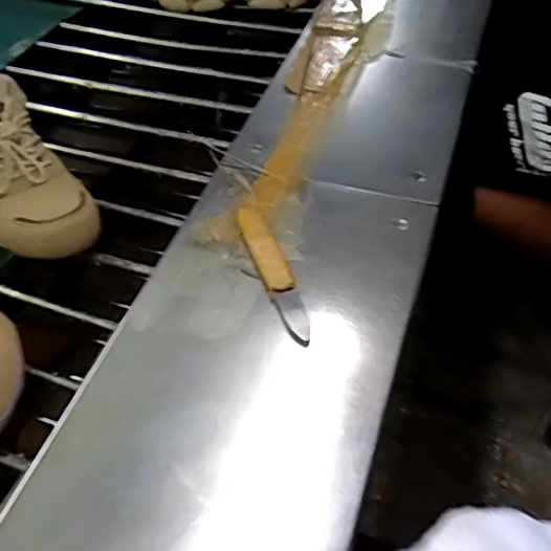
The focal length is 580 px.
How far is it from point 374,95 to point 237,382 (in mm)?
419

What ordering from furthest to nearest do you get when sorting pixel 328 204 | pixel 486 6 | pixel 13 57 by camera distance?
pixel 13 57, pixel 486 6, pixel 328 204

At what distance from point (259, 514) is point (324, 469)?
0.06 meters

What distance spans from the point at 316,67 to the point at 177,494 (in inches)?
21.43

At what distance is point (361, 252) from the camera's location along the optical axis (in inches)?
21.37

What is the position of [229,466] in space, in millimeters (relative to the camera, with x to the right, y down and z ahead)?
(-33, 139, 422)

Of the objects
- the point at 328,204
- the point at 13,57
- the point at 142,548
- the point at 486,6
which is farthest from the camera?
the point at 13,57

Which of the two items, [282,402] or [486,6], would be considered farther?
[486,6]

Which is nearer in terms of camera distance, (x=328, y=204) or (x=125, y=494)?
(x=125, y=494)

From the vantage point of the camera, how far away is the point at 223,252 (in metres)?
0.55

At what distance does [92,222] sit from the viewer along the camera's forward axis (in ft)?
1.92

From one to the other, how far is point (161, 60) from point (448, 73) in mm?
407

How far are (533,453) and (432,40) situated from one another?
816mm

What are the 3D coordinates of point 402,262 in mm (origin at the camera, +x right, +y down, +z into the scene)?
(117, -12, 534)

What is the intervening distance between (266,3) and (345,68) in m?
0.26

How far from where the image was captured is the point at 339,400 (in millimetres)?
450

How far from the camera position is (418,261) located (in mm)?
536

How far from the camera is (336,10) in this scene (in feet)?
2.71

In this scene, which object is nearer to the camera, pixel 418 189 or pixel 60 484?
pixel 60 484

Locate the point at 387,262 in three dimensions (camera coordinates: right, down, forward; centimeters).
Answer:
(10.3, -1.2, 53.6)

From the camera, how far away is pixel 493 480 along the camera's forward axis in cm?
111.0

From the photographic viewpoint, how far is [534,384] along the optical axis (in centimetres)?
122.7

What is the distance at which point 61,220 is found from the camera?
56.6 cm
